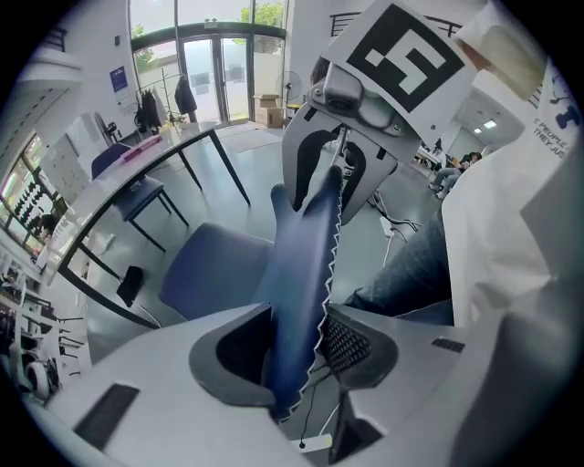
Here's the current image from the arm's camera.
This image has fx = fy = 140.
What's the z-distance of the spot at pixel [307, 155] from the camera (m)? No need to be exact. Its depth is about 0.13 meters.
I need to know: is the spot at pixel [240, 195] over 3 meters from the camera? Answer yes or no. No
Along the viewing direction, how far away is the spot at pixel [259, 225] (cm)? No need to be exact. Looks like 113 centimeters.
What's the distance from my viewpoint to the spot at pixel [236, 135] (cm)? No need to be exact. That's 252 centimeters.
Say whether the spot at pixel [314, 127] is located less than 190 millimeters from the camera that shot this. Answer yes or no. Yes
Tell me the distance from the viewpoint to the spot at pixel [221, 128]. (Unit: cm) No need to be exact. Depth: 289 centimeters.
